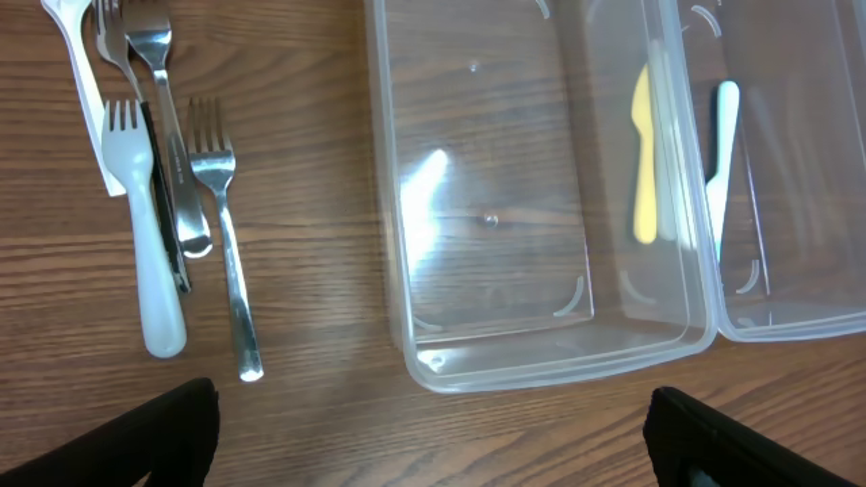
[request] Vertically, in the gripper's view, how far is the thin utensil at (127, 153) from the jaws' center line?
[reply] 7 mm up
[request] Does pointing the jaws straight at the metal fork at (112, 45) require an upward or a downward shift in the gripper camera image?
[reply] up
[request] Exercise: find the lateral displacement from the fingertips to the metal fork at (112, 45).
[reply] 197 mm to the left
[request] With depth held fixed, what translation aligns the gripper with the yellow knife?
[reply] 177 mm to the right; 12 mm up
[request] Tool tip moves 150 mm along its heading. Still short of the yellow knife afterwards?
[reply] yes
[request] Determine the axial distance between the fingertips and the metal fork at (112, 45).
[reply] 223 mm
[request] How far does the hand need to go straight ahead to be even with the thin utensil at (127, 153)?
[reply] 184 mm
